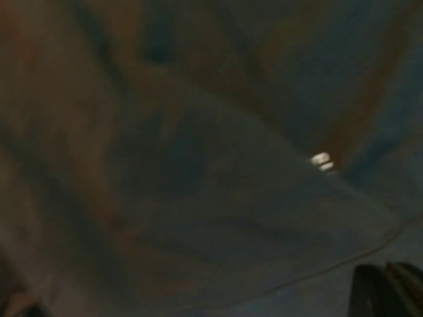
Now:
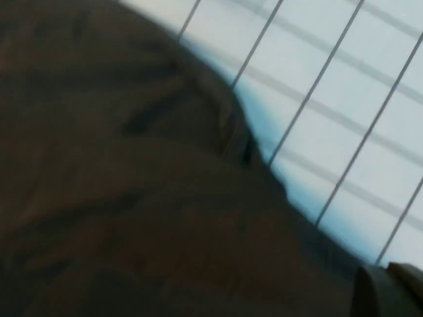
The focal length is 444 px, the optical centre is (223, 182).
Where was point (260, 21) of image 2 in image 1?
out of view
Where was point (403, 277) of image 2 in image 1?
on the gripper
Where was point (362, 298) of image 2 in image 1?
on the gripper
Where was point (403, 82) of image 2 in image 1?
out of view
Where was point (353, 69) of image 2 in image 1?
out of view
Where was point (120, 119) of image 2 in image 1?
out of view
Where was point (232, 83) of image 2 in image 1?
out of view
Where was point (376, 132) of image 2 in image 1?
out of view
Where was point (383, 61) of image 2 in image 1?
out of view
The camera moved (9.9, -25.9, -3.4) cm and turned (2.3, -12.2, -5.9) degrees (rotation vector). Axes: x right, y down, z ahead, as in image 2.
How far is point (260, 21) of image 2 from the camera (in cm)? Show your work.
Same point in image 1: out of view, so can't triangulate
Depth by eye ≈ 28.2 cm
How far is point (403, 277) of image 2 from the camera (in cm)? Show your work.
Same point in image 1: it moves with the camera, so can't triangulate
Depth by eye ≈ 10.0 cm
